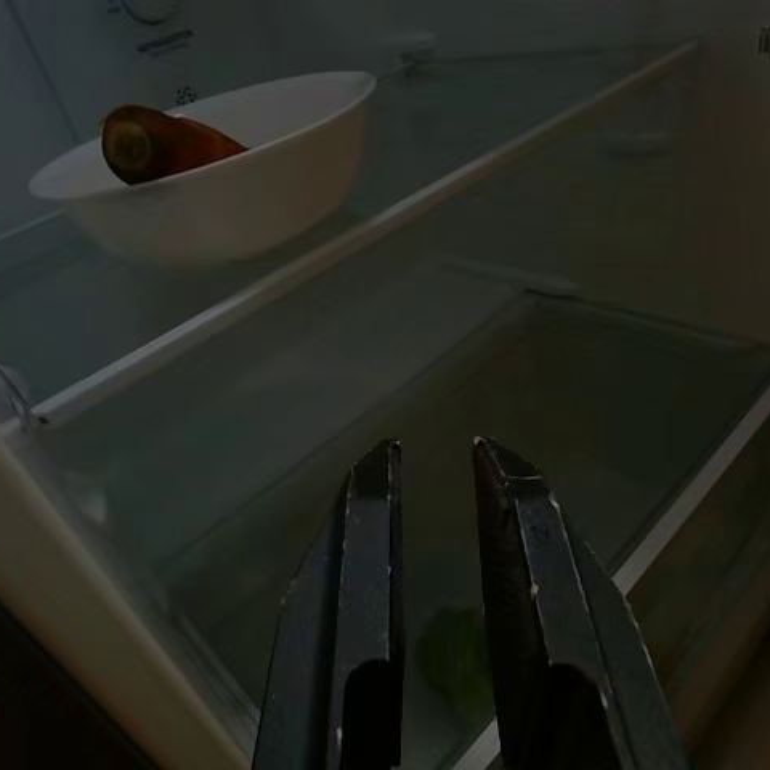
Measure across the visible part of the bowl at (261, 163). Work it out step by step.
Physical size: about 12.6 cm
Opposite edges: (85, 231), (362, 126)
Size in pixels = sqrt((362 - 85)^2 + (231 - 126)^2) = 296 px
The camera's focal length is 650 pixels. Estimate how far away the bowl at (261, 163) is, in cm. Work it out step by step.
Depth = focal length * physical size / size in pixels = 650 * 12.6 / 296 = 27.7 cm
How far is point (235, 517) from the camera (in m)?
0.510
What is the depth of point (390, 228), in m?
0.310
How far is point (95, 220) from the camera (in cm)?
26.5
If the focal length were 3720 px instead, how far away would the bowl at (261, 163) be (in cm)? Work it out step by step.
Depth = focal length * physical size / size in pixels = 3720 * 12.6 / 296 = 158.4 cm
